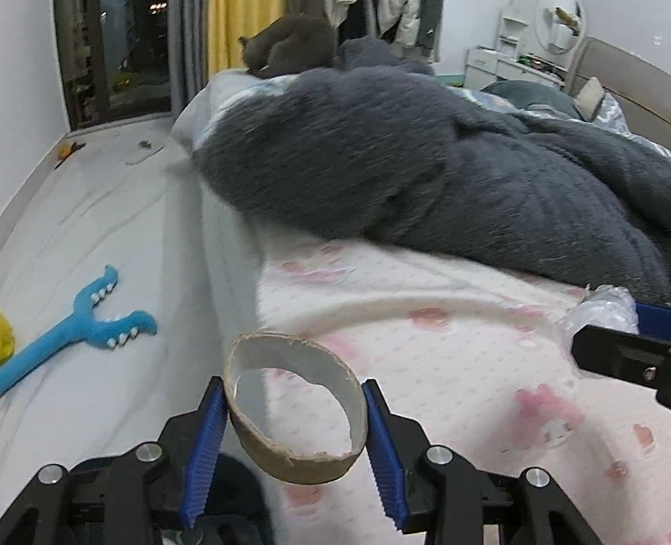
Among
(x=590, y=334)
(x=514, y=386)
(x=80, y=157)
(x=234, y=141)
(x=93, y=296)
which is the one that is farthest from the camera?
(x=80, y=157)

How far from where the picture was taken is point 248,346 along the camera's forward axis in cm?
11.5

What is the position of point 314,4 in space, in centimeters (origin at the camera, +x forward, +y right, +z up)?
(134.4, -5.4, 131.8)

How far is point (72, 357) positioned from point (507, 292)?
84.0 cm

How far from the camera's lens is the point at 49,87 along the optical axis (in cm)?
123.9

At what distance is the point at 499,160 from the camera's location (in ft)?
1.01

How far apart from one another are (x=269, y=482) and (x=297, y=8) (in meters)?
1.96

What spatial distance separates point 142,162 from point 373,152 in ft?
5.01

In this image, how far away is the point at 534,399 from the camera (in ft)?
0.63

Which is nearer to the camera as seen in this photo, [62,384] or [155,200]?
[62,384]

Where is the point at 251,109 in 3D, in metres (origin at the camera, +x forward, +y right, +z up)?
(0.220, -0.055, 0.114)

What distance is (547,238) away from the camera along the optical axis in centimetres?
28.3

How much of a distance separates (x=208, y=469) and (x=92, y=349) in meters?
0.78

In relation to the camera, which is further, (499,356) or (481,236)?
(481,236)

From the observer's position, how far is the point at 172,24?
1.27 metres

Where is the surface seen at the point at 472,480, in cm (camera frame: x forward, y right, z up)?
(6.6, 3.3, -4.7)

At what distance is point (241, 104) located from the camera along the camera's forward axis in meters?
0.23

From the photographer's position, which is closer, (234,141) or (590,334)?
(590,334)

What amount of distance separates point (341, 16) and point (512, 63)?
118.5 cm

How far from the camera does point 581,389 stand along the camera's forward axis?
0.670 ft

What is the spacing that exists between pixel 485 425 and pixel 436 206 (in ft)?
0.58

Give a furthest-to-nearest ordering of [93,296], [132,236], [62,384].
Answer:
1. [132,236]
2. [93,296]
3. [62,384]

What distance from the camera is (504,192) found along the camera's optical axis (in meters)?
0.29
